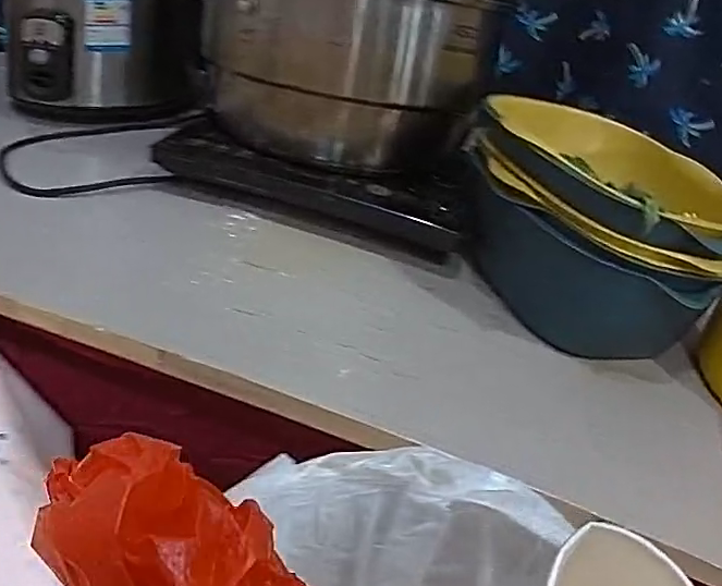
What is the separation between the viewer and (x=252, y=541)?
104mm

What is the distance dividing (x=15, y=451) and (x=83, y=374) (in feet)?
0.432

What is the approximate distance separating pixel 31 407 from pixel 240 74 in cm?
32.6

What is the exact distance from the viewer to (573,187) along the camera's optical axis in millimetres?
434

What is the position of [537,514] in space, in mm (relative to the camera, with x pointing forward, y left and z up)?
(343, -100, -114)

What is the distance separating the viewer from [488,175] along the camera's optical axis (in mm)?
503

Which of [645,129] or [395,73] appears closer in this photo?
[395,73]

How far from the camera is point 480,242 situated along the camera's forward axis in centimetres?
55.3

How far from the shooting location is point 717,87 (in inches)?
26.10

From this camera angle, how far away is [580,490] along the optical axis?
374 millimetres

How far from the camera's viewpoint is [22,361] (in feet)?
1.517

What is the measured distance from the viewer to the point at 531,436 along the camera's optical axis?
40.6cm

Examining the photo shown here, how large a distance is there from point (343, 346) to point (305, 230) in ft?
0.545

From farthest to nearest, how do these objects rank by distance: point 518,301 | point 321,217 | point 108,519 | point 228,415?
point 321,217, point 518,301, point 228,415, point 108,519

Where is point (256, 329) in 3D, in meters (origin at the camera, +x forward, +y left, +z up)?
(0.432, 0.068, -0.024)

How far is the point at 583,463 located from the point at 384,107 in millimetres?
315

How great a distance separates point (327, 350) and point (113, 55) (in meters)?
0.457

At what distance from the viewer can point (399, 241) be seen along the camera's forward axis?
0.595m

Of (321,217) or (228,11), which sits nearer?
(228,11)

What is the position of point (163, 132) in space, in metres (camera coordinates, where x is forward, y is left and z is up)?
(0.732, 0.215, 0.190)

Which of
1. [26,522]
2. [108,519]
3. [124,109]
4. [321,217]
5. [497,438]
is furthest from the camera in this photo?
[124,109]

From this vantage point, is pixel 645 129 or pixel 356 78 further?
pixel 645 129

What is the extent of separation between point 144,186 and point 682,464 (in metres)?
0.501
